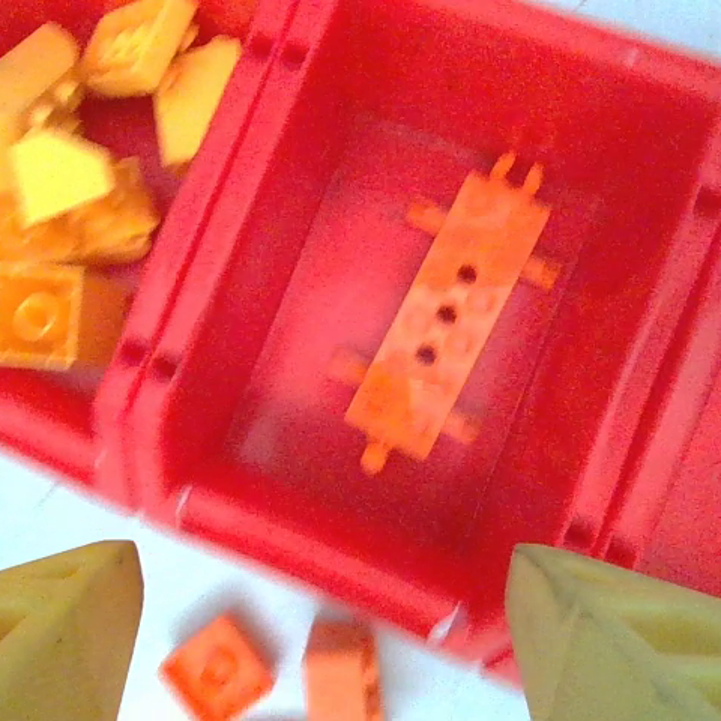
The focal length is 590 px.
<question>Any idea how far the long orange lego plate near (475,262) is from the small red-orange square lego near (215,672)? Answer in a sentence.</question>
<answer>The straight-line distance between the long orange lego plate near (475,262) and the small red-orange square lego near (215,672) is 6.9 in.</answer>
<question>Is the long orange lego plate more than 0.7 in in width? True or false?</question>
<answer>true</answer>
<question>The long orange lego plate length? Answer in a sentence.</question>
<answer>Taking its longest dimension, the long orange lego plate measures about 4.4 in.</answer>
